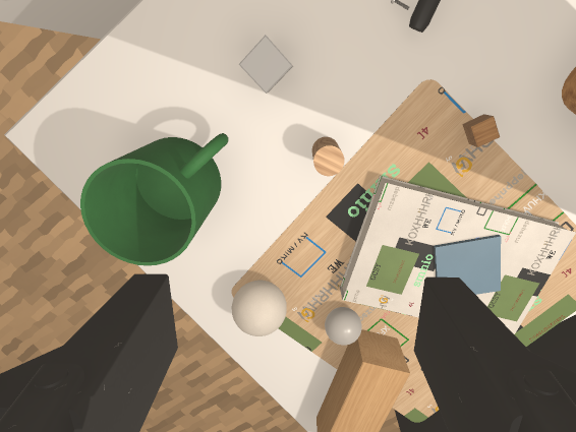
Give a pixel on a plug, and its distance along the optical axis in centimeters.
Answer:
(427, 3), 28.9 centimeters

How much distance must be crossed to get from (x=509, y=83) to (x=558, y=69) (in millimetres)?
41

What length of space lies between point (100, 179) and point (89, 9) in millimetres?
463

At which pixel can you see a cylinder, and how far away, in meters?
[327, 157], 0.301 meters

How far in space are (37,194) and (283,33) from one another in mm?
1254

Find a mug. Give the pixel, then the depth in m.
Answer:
(151,201), 0.365 m

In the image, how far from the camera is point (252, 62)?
0.291 metres

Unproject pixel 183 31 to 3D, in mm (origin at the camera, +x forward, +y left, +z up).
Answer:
(313, 88, 157)

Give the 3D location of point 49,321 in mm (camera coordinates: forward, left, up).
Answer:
(1431, 927, -412)

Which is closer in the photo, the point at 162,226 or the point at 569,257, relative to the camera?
the point at 162,226

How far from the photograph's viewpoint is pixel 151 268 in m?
0.397

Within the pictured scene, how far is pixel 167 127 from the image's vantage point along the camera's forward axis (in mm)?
342

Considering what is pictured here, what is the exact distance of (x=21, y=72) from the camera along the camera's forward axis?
1.103m

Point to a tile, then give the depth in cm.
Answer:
[471, 262], 34.9 cm

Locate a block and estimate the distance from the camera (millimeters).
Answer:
(266, 64), 291 millimeters

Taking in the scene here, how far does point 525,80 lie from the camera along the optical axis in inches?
12.49

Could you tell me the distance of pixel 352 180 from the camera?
0.354m

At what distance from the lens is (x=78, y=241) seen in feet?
4.266

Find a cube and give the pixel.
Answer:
(480, 130)

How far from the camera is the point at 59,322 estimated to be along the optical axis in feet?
4.697

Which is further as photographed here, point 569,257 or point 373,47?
point 569,257

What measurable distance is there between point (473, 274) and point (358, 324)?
0.125 meters

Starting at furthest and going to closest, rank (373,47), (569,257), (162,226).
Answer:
(569,257) → (162,226) → (373,47)
